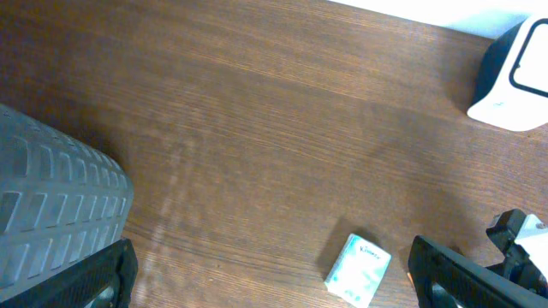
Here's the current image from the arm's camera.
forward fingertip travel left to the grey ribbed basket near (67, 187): 12cm
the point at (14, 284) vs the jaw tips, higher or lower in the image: Lower
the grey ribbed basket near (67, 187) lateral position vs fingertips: Left: 17cm
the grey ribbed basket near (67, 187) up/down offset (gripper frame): Down: 5cm
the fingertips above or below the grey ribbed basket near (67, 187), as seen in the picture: Below
